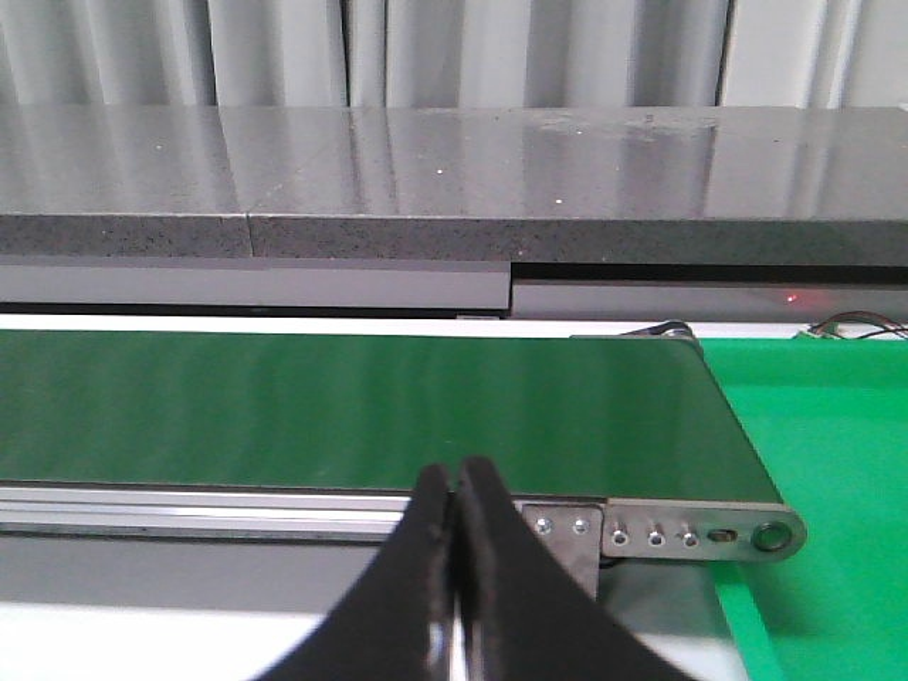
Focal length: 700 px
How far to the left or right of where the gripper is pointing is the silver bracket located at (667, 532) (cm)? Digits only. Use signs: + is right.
+8.6
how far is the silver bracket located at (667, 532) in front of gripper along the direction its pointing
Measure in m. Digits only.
0.146
